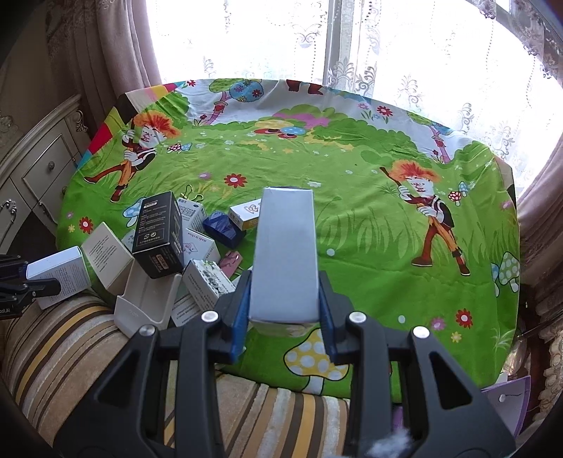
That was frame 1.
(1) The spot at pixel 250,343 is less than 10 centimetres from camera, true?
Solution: No.
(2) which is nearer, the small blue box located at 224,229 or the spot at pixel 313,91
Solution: The small blue box located at 224,229.
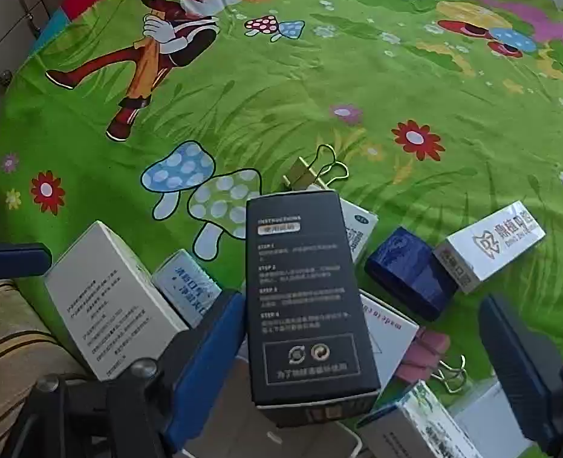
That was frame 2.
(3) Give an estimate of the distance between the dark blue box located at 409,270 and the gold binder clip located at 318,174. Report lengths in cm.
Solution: About 9.6 centimetres.
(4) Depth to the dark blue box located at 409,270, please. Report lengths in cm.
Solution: About 18.6 centimetres.
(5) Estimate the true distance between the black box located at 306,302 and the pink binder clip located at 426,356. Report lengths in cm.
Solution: About 10.2 centimetres.
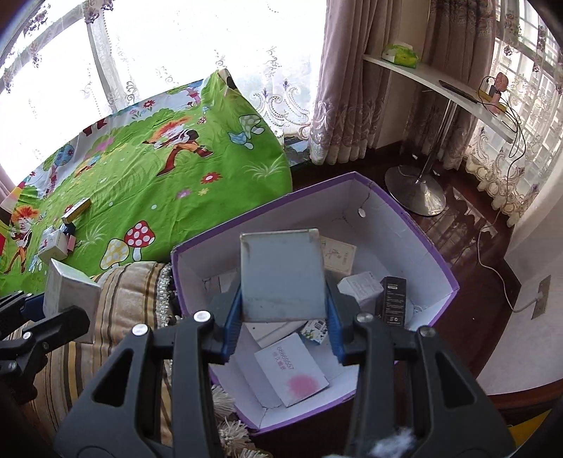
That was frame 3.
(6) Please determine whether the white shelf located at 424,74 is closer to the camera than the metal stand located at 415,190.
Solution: Yes.
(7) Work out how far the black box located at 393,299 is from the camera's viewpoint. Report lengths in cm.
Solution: About 27.7 centimetres.
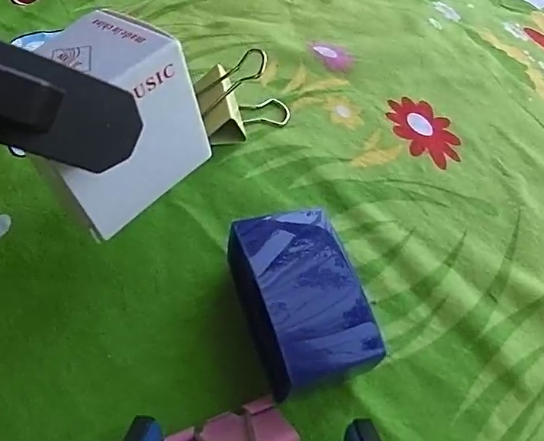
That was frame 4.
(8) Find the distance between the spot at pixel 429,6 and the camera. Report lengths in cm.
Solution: About 27.3 centimetres.
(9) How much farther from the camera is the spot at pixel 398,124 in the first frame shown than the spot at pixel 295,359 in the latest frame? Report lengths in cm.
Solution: 36.0 centimetres.
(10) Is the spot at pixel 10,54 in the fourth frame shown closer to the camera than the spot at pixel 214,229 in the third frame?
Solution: Yes.
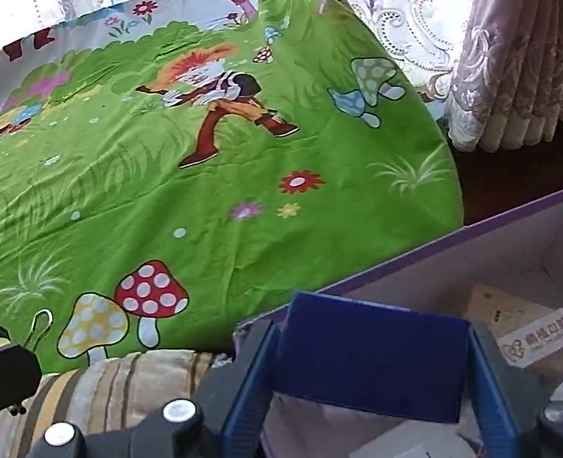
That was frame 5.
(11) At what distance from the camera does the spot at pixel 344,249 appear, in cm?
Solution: About 30.8 centimetres.
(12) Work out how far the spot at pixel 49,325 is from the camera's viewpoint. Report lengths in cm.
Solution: About 30.7 centimetres.
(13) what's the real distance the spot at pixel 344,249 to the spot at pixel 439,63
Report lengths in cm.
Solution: About 97.5 centimetres.
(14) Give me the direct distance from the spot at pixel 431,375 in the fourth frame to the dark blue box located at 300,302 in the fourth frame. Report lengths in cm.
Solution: About 5.3 centimetres.
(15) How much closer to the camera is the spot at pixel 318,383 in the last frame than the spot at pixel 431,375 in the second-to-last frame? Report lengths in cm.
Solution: 3.6 centimetres.
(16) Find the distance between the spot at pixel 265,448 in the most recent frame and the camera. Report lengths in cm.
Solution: About 22.2 centimetres.
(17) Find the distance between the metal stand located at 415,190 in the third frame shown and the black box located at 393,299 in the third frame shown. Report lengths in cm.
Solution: About 109.6 centimetres.
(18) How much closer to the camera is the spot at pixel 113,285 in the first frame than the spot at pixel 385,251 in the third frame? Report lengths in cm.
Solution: 17.2 centimetres.
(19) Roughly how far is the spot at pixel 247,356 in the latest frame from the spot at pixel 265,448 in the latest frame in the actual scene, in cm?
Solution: About 15.0 centimetres.
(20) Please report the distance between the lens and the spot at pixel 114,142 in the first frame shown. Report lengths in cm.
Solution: About 35.5 centimetres.
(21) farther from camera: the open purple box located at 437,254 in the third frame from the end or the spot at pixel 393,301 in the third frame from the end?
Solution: The spot at pixel 393,301 in the third frame from the end.
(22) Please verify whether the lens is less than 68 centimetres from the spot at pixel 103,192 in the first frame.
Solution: Yes.
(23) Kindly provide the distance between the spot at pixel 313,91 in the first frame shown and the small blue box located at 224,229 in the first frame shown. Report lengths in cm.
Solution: About 47.8 centimetres.
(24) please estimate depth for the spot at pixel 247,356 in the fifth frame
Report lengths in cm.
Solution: About 10.4 centimetres.
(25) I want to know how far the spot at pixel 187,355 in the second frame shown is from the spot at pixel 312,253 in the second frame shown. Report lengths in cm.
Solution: About 6.0 centimetres.
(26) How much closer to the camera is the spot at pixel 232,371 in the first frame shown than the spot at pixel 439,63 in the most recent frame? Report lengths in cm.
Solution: 89.7 centimetres.
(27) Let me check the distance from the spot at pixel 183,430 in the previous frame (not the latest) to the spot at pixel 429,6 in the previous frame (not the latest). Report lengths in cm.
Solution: About 28.0 centimetres.
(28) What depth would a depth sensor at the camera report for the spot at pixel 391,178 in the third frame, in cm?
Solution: About 120.9 centimetres.
